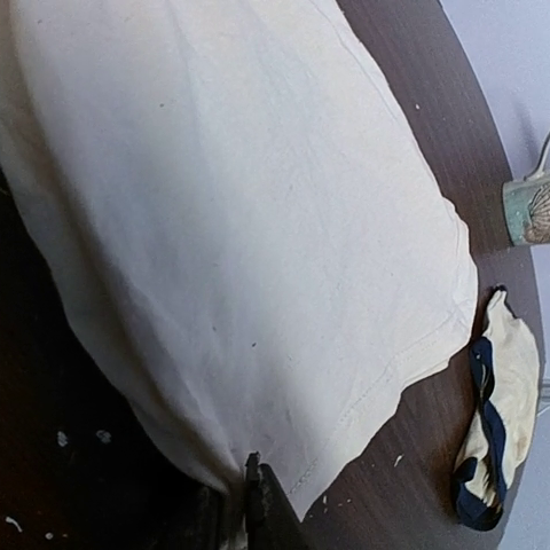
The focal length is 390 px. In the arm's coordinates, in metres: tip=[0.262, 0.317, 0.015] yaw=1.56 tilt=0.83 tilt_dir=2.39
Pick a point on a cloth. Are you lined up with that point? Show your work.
Cloth: pixel (504, 355)
Going straight down, the gripper lands at: (218, 473)
Offset right in the image ~ 0.264 m
Offset up in the image ~ 0.011 m
Image right, in the arm's axes = (cos(yaw), sin(yaw)) = (cos(1.56), sin(1.56)) = (0.011, 1.000)
Image up, in the arm's axes = (-sin(yaw), cos(yaw)) = (-1.000, 0.011)
Move = offset right * image right + offset up * image up = 0.264 * (0.011, 1.000) + 0.011 * (-1.000, 0.011) = (-0.008, 0.264) m
Goal = tip + move = (0.262, 0.317) + (-0.008, 0.264) = (0.254, 0.581) m
Length of the move = sqrt((-0.008)**2 + 0.264**2) = 0.264 m
Lined up (within 0.02 m)? 0.264 >= 0.02, so no
